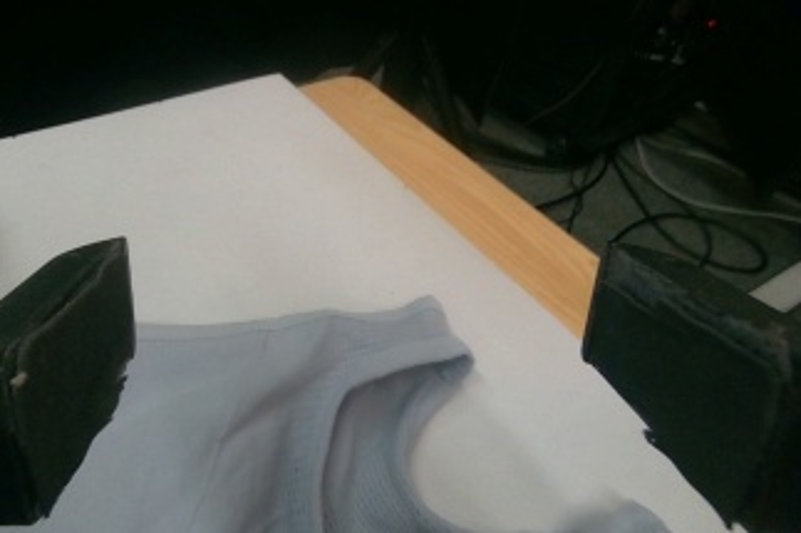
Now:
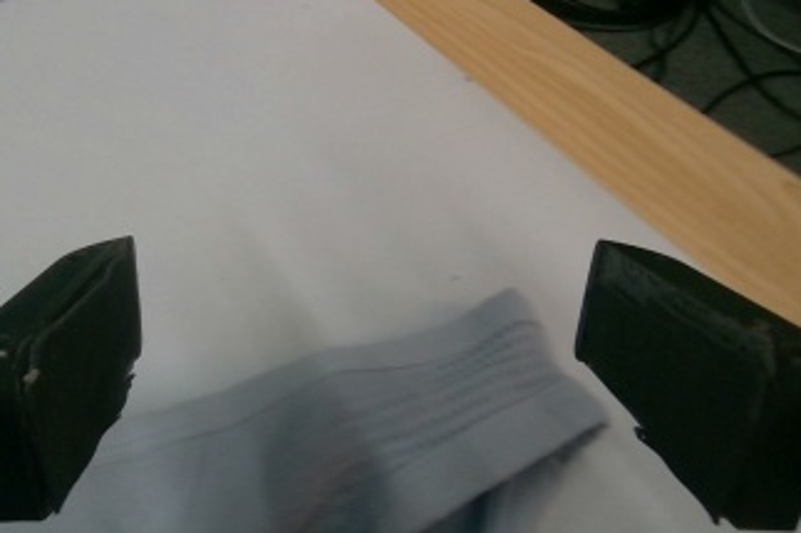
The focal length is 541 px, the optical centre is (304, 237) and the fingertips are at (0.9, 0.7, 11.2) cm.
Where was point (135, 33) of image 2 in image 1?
[196, 144]
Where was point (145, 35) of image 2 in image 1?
[203, 146]
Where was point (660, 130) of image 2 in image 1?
[523, 228]
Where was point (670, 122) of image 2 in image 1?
[529, 223]
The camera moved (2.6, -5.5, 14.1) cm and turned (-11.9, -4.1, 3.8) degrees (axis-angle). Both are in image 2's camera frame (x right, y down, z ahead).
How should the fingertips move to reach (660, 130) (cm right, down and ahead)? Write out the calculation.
Same point in image 1: (523, 228)
Lens distortion: small
Corrected for the turn = (523, 228) rotated by (11.9, 4.1, -3.8) degrees = (572, 94)
Disparity in x = 572 - 660 = -88 px
Pixels from centre = 572 - 304 = 268 px
Depth = (focal length * move right - pixels from centre * move ahead) / disparity = (541 * 2.6 - 268 * 14.1) / (-88) = (1406.6 - 3778.8) / (-88) = -2372.2 / (-88) = 27.0 cm
Right of the camera ≈ 18.0 cm
Down from the camera ≈ -5.4 cm
From the fingertips = (right, down, depth) - fingertips = (18.0, -5.4, 27.0) - (0.9, 0.7, 11.2) = (17.1, -6.1, 15.8) cm
Between the fingers? no
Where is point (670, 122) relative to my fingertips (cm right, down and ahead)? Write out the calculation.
Same point in image 1: (529, 223)
Lens distortion: small
Corrected for the turn = (529, 223) rotated by (11.9, 4.1, -3.8) degrees = (578, 88)
Disparity in x = 578 - 670 = -92 px
Pixels from centre = 578 - 304 = 274 px
Depth = (focal length * move right - pixels from centre * move ahead) / disparity = (541 * 2.6 - 274 * 14.1) / (-92) = (1406.6 - 3863.4) / (-92) = -2456.8 / (-92) = 26.7 cm
Right of the camera ≈ 18.3 cm
Down from the camera ≈ -5.7 cm
From the fingertips = (right, down, depth) - fingertips = (18.3, -5.7, 26.7) - (0.9, 0.7, 11.2) = (17.4, -6.4, 15.5) cm
Between the fingers? no
